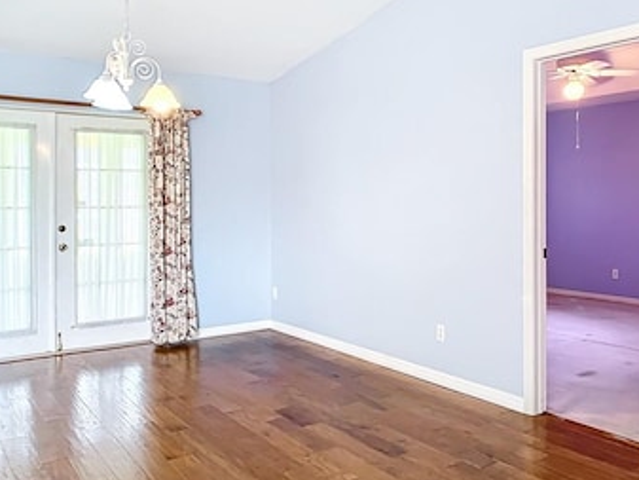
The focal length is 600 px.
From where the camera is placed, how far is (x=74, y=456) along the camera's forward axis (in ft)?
10.9

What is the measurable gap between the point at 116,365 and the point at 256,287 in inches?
68.1

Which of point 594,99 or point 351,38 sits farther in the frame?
point 594,99

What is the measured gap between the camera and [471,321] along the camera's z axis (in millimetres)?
4064

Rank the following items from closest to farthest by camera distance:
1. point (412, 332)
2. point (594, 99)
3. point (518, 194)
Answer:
point (518, 194)
point (412, 332)
point (594, 99)

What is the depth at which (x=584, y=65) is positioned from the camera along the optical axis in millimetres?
4766

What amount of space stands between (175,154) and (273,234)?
53.6 inches

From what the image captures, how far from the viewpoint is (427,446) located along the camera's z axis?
10.8 ft

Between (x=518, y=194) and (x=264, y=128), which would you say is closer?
(x=518, y=194)

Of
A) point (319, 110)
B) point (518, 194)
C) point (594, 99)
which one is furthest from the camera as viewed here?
point (594, 99)

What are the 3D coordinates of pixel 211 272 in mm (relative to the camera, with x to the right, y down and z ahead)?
(-1077, 308, 6101)

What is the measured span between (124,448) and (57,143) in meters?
3.02

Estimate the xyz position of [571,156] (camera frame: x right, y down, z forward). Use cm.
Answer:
(363, -121, 836)

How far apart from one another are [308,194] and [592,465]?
3.55m

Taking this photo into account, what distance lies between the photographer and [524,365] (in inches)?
146

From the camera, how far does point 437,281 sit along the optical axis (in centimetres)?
433

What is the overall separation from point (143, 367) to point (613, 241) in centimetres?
619

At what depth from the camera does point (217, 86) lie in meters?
6.02

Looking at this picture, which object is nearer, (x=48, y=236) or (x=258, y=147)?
(x=48, y=236)

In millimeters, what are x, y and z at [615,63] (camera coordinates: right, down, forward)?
(2930, -1748, 5674)

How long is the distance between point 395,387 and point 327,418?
733mm

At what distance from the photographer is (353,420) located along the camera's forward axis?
3.73 meters

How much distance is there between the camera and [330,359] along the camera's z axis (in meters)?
5.15
